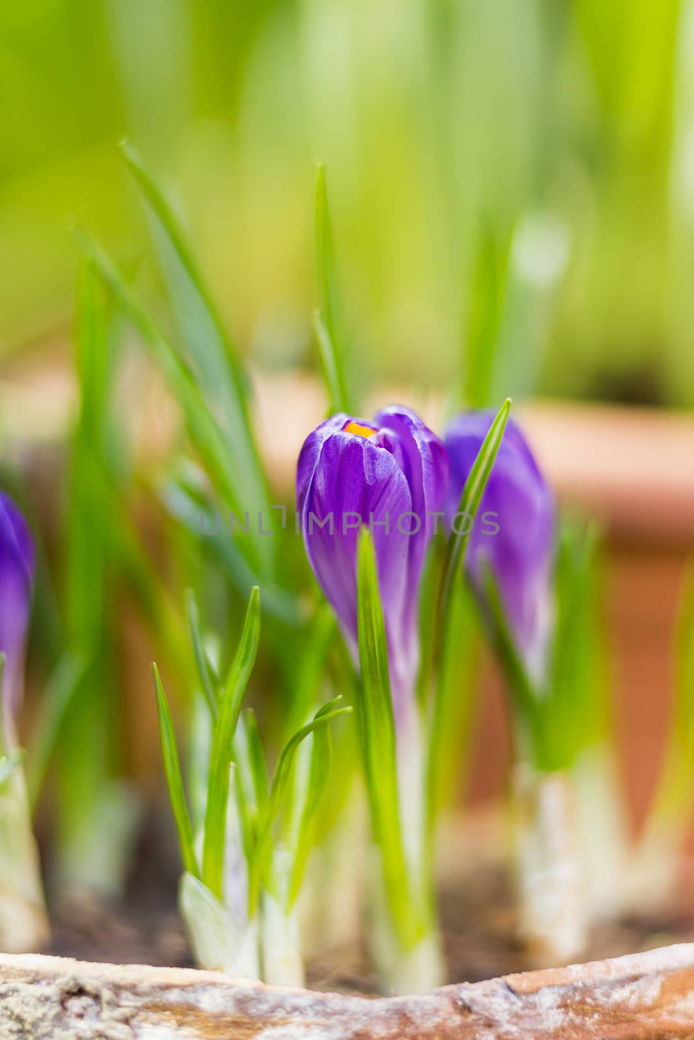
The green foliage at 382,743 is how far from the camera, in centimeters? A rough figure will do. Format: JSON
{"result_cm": 22}
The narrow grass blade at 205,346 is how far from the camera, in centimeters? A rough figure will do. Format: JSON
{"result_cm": 25}
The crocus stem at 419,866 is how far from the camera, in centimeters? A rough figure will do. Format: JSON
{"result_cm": 24}
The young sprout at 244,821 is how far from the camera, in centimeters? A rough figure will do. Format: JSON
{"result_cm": 22}
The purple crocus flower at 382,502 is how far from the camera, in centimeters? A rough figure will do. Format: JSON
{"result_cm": 20}
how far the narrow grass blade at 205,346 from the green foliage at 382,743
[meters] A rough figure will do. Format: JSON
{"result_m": 0.07}
